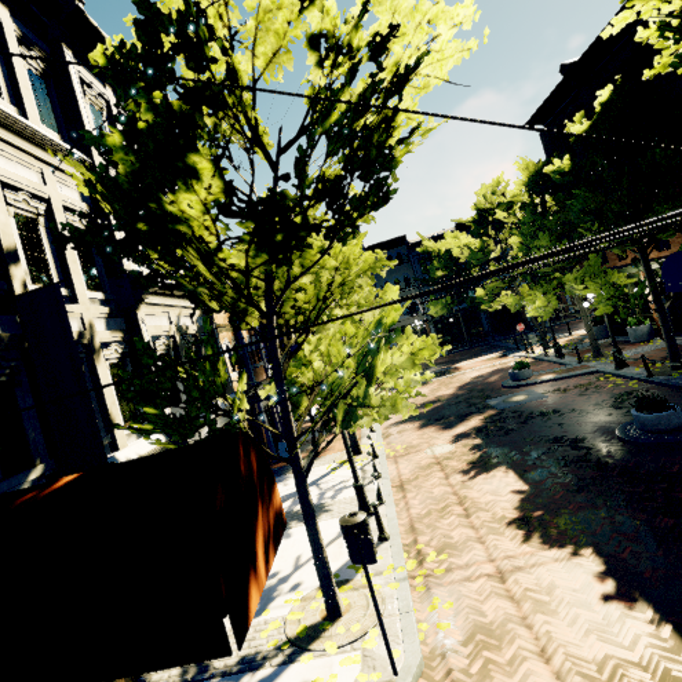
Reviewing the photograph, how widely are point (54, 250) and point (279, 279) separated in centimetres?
452

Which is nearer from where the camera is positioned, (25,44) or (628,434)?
(25,44)

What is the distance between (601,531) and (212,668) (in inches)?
292

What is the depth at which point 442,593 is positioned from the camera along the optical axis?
815 cm

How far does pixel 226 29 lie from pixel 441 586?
33.4 feet

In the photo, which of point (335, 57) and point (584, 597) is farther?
point (584, 597)

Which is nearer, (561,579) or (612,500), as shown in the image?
(561,579)

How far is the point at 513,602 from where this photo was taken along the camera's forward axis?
750cm

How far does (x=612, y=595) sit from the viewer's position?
7147 millimetres

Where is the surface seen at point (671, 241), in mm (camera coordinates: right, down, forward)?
(14295, -4396, 20315)

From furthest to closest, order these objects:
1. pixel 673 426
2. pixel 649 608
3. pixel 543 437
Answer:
1. pixel 543 437
2. pixel 673 426
3. pixel 649 608

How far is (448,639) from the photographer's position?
277 inches

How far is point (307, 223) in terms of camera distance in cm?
568

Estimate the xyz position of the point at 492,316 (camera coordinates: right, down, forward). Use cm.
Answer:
(1497, -263, 4558)

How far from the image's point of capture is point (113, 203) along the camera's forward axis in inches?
267

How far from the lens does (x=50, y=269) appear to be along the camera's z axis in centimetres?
803

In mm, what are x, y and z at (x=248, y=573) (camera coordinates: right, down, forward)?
(-741, 1818, 3477)

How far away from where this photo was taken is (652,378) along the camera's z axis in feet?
55.8

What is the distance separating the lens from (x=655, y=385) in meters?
16.7

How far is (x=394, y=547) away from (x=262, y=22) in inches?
398

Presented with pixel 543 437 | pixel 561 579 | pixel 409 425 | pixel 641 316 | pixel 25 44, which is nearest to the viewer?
pixel 561 579

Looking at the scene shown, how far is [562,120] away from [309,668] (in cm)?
2841

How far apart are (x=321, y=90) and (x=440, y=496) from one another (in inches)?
395
